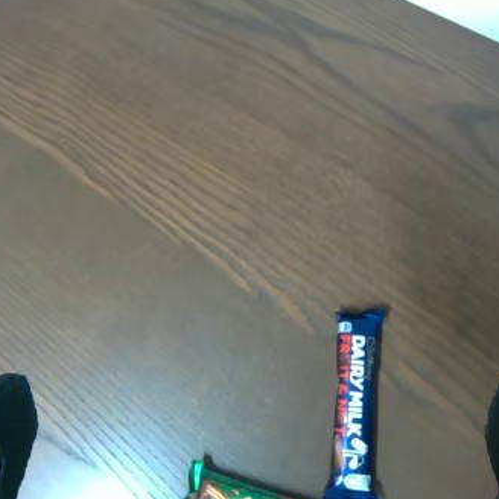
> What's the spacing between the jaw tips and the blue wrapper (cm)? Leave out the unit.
30.7
